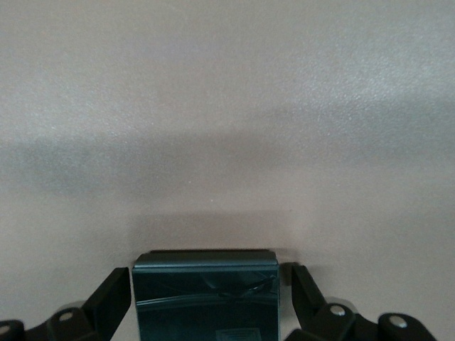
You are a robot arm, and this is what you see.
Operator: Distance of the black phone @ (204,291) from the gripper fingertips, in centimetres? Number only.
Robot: 3.5
